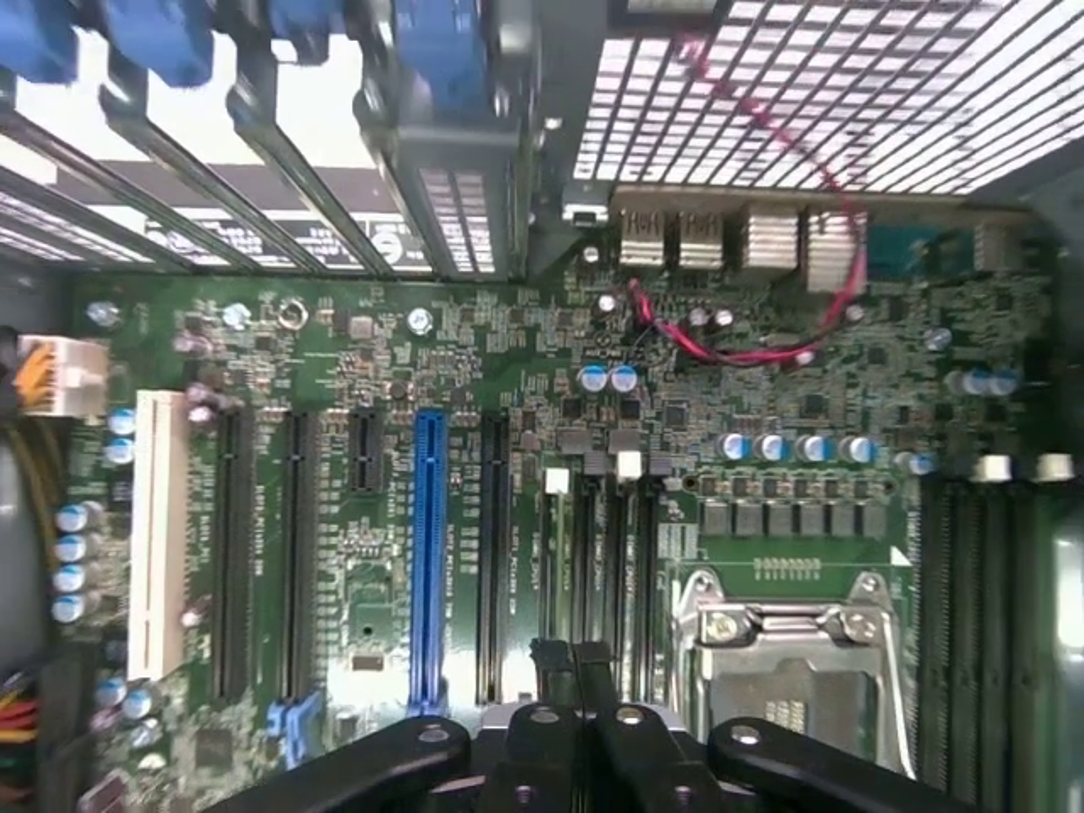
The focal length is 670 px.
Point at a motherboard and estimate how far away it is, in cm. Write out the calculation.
Position in the image: (348, 490)
Edges: (58, 545), (920, 499)
Span in the image = √((920 − 58)² + (545 − 499)²) = 863 px
Real span ≈ 27.6 cm
Depth = focal length × real span / span in the image = 670 × 27.6 / 863 = 21.4 cm
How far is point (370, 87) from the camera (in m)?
0.11
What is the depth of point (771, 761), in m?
0.09
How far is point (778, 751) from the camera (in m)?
0.09
